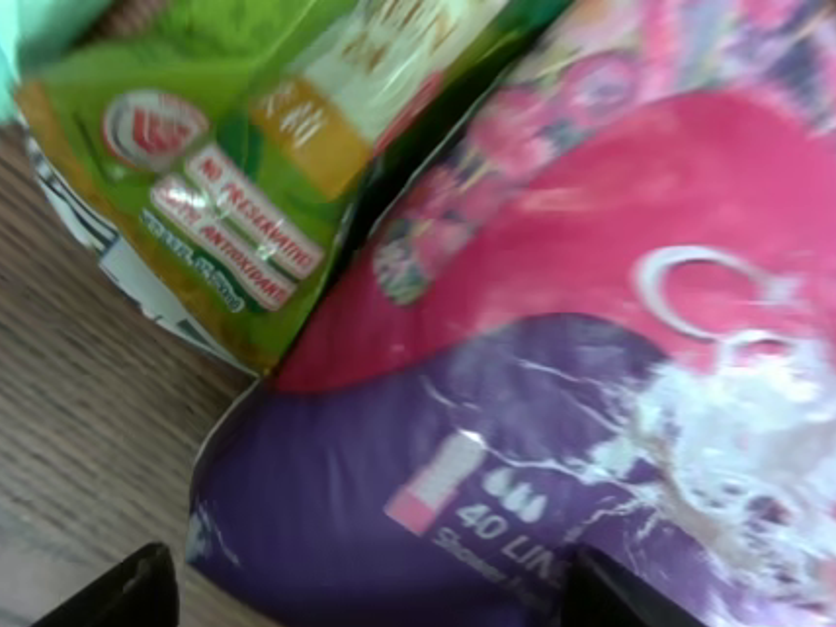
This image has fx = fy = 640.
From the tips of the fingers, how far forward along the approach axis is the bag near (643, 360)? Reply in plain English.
0.5 cm ahead.
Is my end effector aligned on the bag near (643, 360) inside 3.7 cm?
No
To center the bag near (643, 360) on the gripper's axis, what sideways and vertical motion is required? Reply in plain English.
It's 3.7 cm right and 3.4 cm up.
